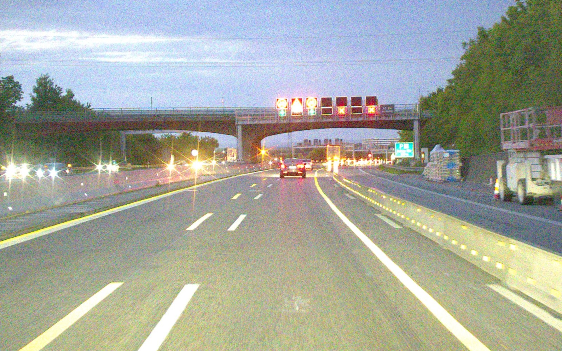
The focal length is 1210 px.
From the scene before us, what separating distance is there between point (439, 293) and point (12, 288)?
4.85 metres

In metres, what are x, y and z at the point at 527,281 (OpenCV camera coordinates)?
(2.73, 1.17, 13.38)

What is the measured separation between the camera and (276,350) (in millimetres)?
9519

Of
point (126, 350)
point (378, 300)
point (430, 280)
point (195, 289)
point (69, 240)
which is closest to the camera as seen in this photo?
point (126, 350)

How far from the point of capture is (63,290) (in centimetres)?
1369

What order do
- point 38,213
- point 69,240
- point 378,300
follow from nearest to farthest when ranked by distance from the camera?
point 378,300 < point 69,240 < point 38,213

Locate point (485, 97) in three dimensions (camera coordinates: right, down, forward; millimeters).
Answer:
(12535, -4722, 74112)

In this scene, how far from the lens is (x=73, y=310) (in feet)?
39.4

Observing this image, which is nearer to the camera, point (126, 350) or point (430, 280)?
point (126, 350)

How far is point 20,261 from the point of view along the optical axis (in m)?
17.5

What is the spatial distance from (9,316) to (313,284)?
13.8ft

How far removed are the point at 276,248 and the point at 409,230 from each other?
208 inches

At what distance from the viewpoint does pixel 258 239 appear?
22266mm

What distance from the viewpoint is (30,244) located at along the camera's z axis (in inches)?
812

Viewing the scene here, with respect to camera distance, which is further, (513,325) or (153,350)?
(513,325)

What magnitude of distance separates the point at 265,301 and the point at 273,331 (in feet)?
6.96

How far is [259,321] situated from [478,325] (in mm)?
2013

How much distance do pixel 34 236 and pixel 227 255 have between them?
5546 mm

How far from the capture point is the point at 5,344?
9765 mm

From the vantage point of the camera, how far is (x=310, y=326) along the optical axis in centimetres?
1089

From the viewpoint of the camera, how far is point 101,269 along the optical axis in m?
16.2

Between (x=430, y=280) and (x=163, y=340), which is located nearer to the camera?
(x=163, y=340)

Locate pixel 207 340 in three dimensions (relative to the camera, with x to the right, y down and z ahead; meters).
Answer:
(-0.61, 1.35, 10.04)
